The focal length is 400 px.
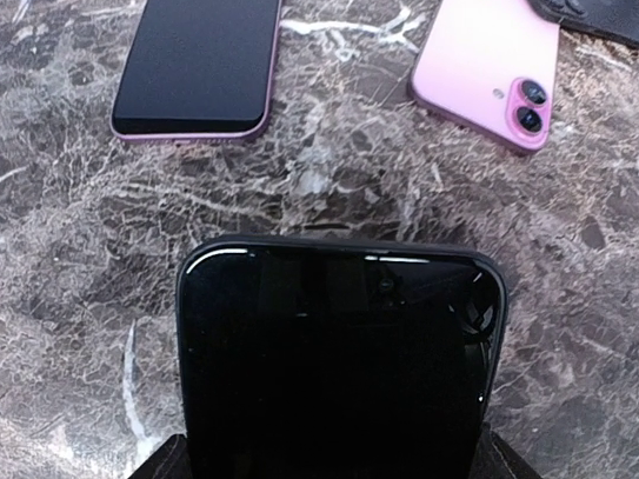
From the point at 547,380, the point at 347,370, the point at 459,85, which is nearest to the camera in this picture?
the point at 347,370

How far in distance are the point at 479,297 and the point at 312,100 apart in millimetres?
117

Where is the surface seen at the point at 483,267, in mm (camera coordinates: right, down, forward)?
(37, 6, 87)

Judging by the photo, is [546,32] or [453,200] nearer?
[453,200]

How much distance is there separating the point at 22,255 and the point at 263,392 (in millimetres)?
135

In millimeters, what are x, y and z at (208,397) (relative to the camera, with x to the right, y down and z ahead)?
(-26, 36, 86)

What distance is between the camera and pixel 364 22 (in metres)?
0.182

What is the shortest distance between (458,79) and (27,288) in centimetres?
21.3

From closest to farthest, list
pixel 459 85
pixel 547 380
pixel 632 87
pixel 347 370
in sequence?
pixel 347 370, pixel 547 380, pixel 459 85, pixel 632 87

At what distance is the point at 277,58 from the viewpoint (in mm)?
174

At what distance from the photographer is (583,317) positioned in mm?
152

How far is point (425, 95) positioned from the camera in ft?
0.543

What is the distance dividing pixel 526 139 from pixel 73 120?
210 millimetres

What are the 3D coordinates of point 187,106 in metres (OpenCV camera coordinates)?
(-0.055, -0.056, 0.157)

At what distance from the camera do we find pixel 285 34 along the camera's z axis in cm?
17.8

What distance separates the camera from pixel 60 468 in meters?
0.125

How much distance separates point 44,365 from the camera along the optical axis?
0.135 meters

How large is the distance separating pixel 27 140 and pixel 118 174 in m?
0.061

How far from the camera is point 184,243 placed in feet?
0.495

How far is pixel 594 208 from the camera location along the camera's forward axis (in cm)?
16.5

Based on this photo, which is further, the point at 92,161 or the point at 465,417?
the point at 92,161

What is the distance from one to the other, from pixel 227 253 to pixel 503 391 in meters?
0.125
